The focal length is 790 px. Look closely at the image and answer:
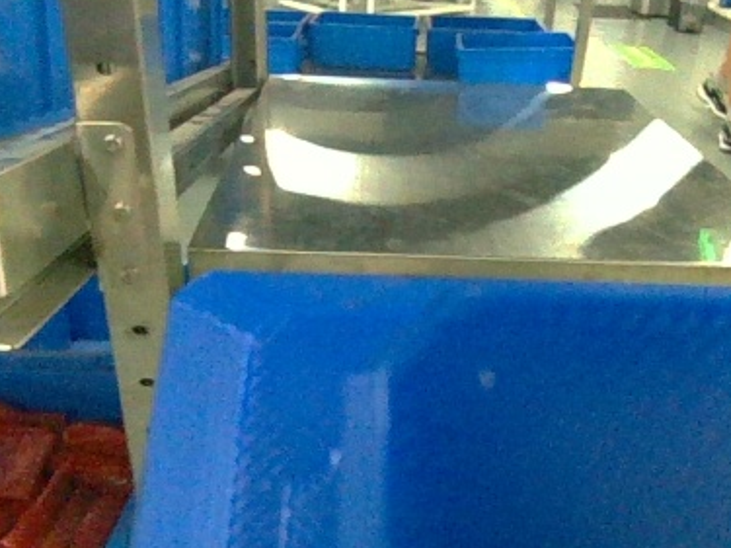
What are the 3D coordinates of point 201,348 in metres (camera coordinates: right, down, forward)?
(-0.016, 0.007, 0.078)

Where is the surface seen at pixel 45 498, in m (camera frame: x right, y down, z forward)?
(-0.375, 0.264, 0.908)

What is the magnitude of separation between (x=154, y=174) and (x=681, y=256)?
0.439 m

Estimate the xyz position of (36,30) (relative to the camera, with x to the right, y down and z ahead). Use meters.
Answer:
(-0.271, -0.200, 0.664)

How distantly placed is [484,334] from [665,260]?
2.141 feet

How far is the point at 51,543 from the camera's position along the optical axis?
2.833 ft

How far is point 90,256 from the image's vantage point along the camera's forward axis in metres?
0.584

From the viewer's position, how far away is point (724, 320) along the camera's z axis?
6.6cm

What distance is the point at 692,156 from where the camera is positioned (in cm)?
93.1

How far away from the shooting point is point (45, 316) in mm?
488

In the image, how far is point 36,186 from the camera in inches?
18.70

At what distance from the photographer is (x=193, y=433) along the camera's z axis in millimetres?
70

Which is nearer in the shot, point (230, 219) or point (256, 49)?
point (230, 219)

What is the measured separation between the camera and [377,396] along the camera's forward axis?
63mm

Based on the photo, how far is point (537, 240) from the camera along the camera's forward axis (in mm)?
698

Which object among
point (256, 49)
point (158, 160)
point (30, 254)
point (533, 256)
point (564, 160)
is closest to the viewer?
point (30, 254)

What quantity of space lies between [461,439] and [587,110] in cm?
111.7

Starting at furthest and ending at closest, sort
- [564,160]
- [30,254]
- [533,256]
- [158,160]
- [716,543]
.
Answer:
[564,160], [533,256], [158,160], [30,254], [716,543]

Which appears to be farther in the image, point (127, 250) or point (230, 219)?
point (230, 219)

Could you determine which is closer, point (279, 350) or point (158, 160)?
point (279, 350)

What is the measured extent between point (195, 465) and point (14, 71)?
2.114 ft

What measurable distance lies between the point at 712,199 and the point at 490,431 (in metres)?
0.827

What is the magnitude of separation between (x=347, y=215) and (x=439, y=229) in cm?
8.6
